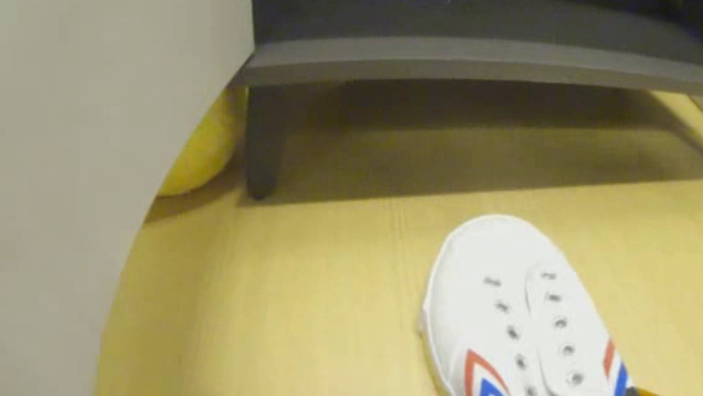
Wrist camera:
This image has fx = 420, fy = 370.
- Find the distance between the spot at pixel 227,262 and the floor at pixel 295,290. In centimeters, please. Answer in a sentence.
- The spot at pixel 227,262 and the floor at pixel 295,290 sit about 6.1 cm from each other.
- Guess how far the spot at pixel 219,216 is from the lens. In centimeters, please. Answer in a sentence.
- Relative to the camera, the spot at pixel 219,216 sits at a depth of 32.2 cm.
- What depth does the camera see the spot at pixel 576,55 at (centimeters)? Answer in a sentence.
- The camera is separated from the spot at pixel 576,55 by 24.0 cm.
